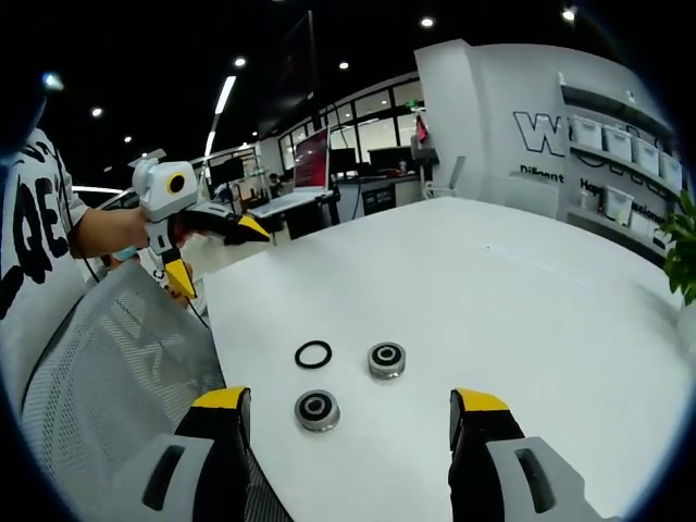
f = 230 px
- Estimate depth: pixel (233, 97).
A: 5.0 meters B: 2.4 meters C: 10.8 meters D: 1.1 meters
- B
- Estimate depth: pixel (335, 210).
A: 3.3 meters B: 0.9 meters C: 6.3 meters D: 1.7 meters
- B
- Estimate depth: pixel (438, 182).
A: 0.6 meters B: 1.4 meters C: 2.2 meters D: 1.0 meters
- C
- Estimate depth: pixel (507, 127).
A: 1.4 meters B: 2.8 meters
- A
